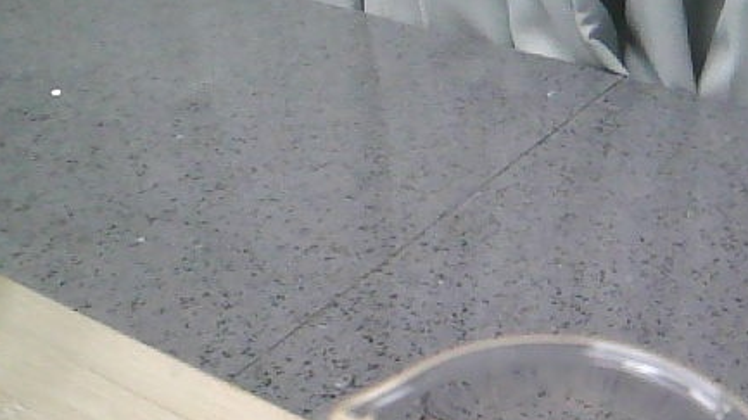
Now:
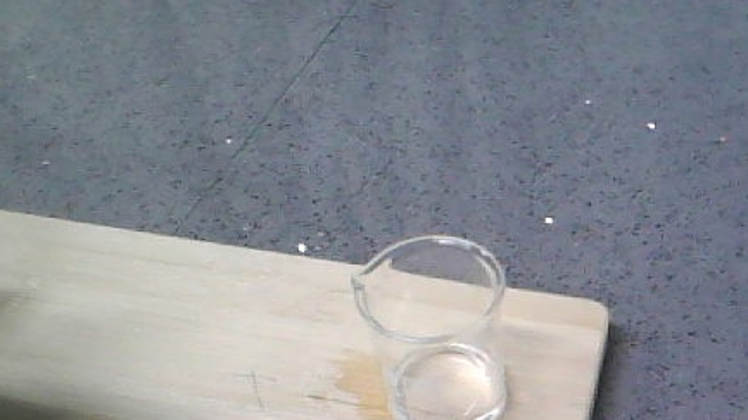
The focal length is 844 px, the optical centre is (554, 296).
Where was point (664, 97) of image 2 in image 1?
out of view
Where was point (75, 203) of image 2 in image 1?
[146, 299]
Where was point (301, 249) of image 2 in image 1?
out of view
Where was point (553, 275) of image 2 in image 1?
out of view
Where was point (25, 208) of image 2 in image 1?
[86, 293]
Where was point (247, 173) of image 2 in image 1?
[371, 303]
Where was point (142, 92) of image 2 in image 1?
[292, 176]
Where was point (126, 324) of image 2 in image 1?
out of view
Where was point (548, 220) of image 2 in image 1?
out of view
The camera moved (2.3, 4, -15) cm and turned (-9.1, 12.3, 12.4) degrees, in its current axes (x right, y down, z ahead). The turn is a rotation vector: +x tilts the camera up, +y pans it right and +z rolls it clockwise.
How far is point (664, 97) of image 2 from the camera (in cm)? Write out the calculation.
Match in image 1: out of view, so can't triangulate
Estimated depth ≈ 50.0 cm
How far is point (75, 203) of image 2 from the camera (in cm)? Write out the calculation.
Match in image 1: (146, 299)
Lens distortion: small
Without the rotation = (146, 299) rotated by (9.1, -12.3, -12.4) degrees = (-112, 278)
Parallax in x = -112 - 75 = -187 px
Pixels from centre = -112 - 554 = -666 px
Depth = (focal length × move right - pixels from centre × move ahead) / parallax = (844 × 2.3 - (-666) × (-15)) / (-187) = (1941.2 - 9990) / (-187) = -8048.8 / (-187) = 43.0 cm
